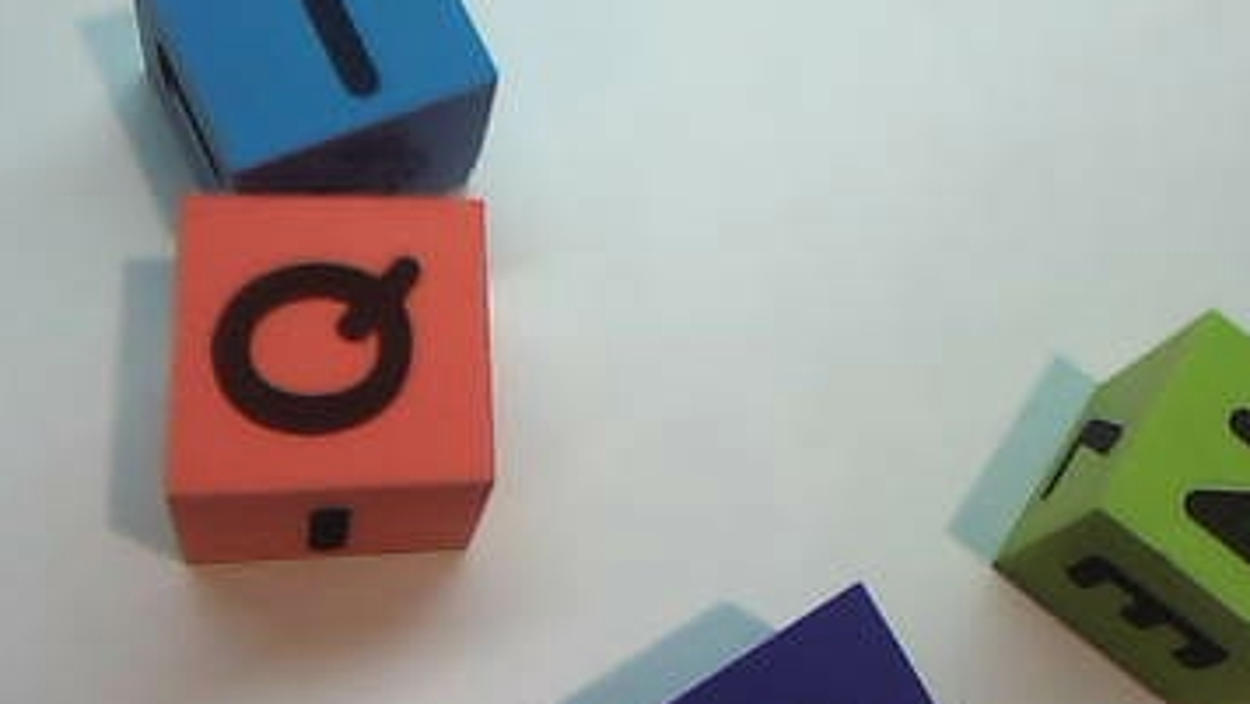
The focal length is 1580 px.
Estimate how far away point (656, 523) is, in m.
0.313
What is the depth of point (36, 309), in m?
0.301
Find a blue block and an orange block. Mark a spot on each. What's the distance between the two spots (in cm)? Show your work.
Blue block: pixel (316, 61), depth ≈ 28.2 cm
Orange block: pixel (334, 323), depth ≈ 26.3 cm
Gap in the image plane ≈ 4.5 cm
Depth gap = 28.2 − 26.3 = 1.9 cm
Total distance = √(gap in the image plane² + depth gap²) = √(4.5² + 1.9²) = 4.9 cm
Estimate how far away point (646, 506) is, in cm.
31.4
